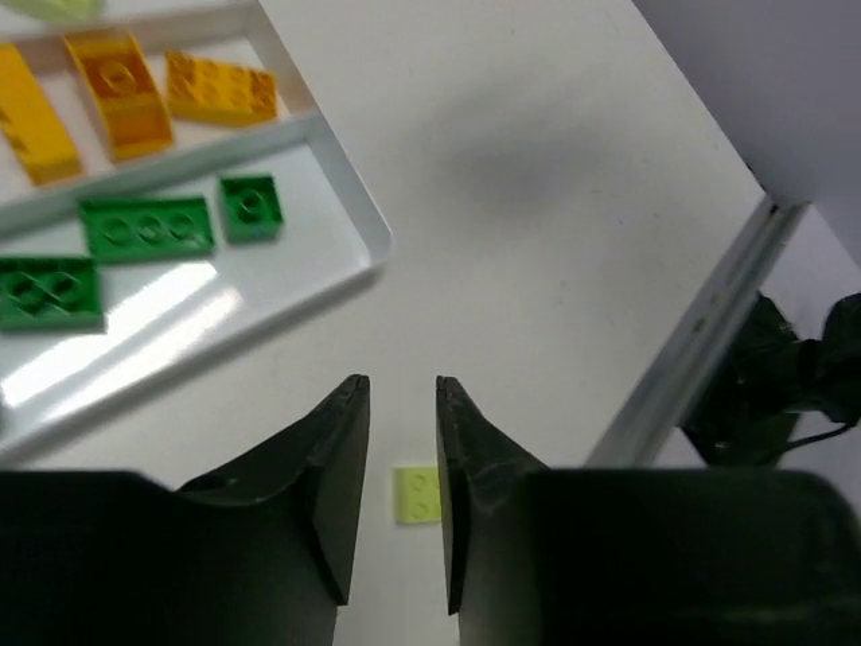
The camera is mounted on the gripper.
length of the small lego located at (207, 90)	6.2 centimeters
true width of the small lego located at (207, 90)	3.6 centimeters
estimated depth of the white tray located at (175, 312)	29.2 centimeters
